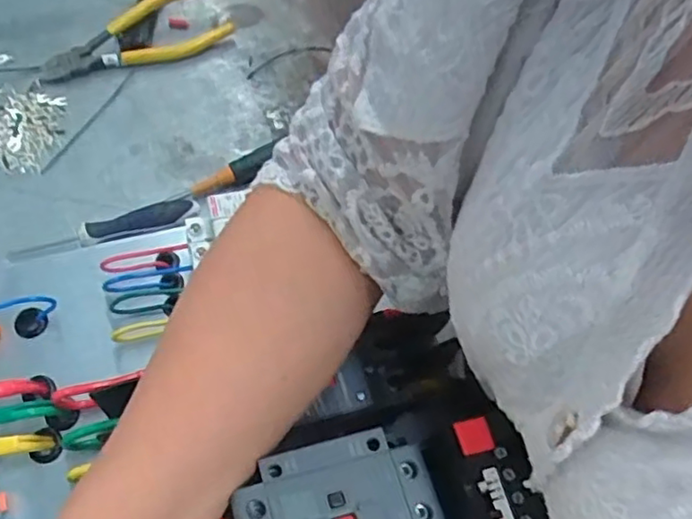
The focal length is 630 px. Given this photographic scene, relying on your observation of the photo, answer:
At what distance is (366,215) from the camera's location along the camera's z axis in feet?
0.942

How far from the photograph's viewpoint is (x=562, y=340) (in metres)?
0.217

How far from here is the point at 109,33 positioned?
550mm

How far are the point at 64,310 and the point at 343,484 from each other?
0.840 ft

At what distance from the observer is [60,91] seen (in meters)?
0.529

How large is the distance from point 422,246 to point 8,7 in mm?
511

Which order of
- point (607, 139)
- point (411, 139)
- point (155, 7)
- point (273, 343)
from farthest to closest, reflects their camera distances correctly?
point (155, 7)
point (273, 343)
point (411, 139)
point (607, 139)

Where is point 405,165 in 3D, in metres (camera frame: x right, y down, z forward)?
(0.022, -0.036, 0.255)

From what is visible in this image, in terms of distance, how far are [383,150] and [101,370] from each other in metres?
0.259

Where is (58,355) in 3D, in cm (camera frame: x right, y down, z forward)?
(-19.6, 6.6, 40.6)

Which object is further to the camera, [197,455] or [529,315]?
[197,455]

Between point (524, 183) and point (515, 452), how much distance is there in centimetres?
13.1

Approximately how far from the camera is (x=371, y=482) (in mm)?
281

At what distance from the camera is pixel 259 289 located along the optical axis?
0.921ft

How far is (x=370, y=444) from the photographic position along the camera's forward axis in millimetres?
295

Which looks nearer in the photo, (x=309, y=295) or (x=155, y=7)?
(x=309, y=295)

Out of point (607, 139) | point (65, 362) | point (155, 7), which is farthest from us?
point (155, 7)

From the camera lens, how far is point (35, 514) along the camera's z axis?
379 mm

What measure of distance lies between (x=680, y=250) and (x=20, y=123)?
0.497m

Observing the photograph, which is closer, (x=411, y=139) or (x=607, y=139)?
(x=607, y=139)

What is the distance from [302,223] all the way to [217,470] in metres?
0.120

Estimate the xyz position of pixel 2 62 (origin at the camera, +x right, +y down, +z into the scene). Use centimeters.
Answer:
(-30.2, -17.3, 53.8)

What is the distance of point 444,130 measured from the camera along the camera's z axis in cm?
23.3
